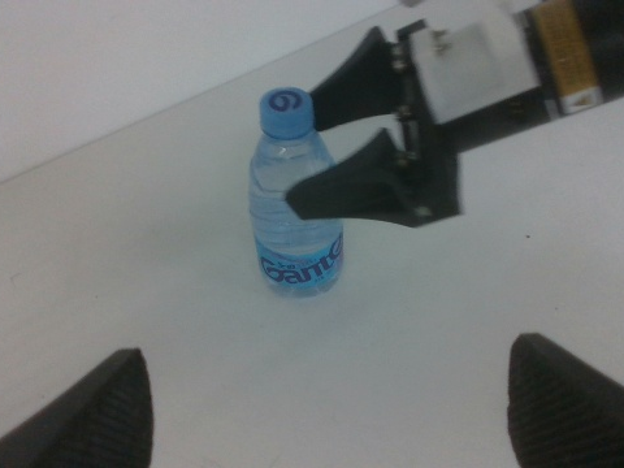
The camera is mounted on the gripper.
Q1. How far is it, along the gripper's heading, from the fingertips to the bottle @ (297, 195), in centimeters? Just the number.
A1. 19.4

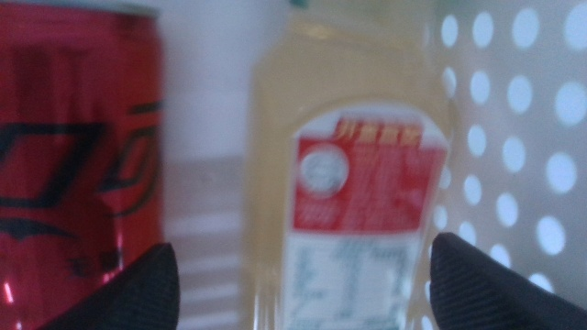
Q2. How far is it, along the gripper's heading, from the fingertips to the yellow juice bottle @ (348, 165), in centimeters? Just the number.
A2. 4.0

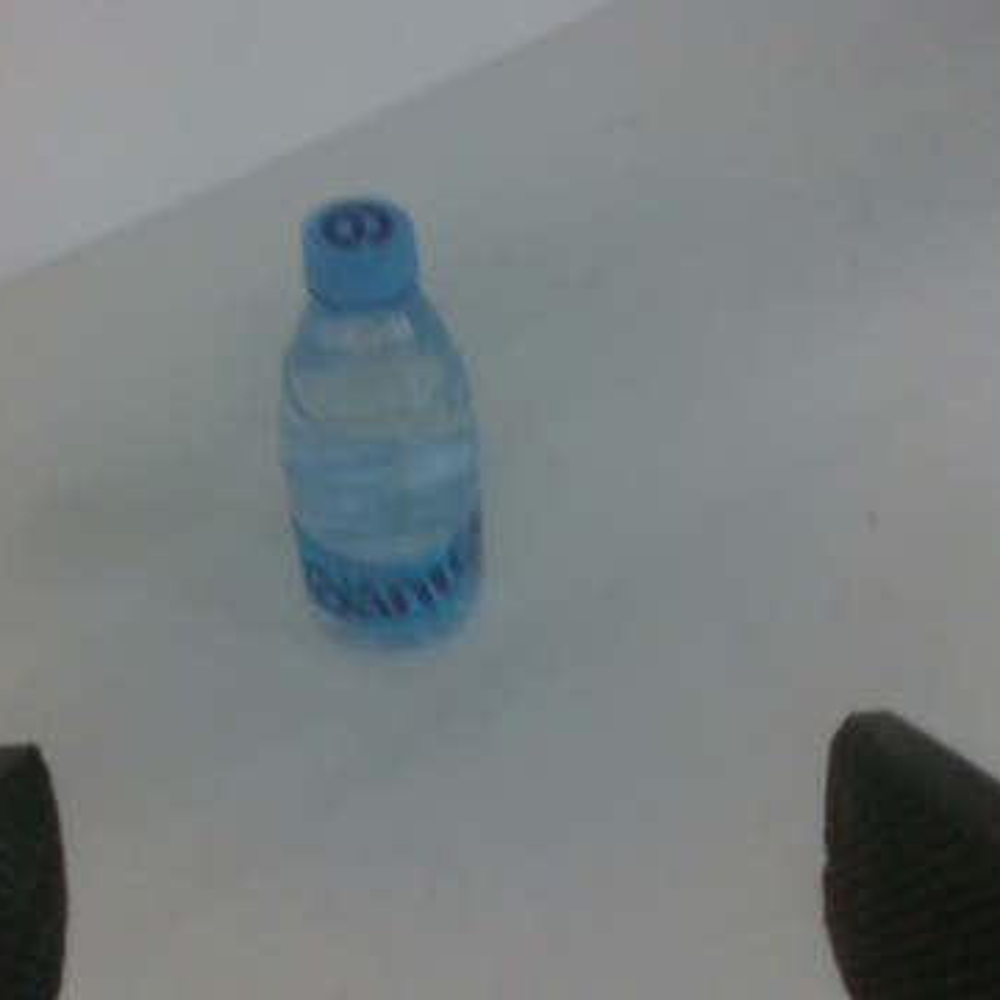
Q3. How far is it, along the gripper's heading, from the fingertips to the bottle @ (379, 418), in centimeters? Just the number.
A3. 22.1

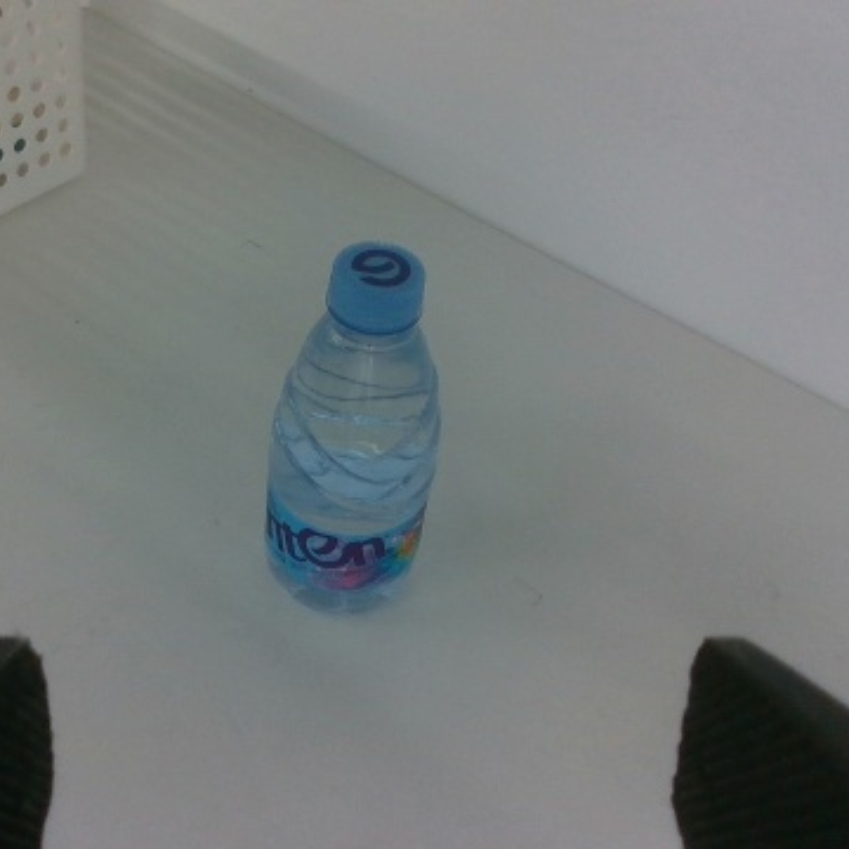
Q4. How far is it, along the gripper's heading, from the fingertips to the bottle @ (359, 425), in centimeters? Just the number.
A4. 23.8

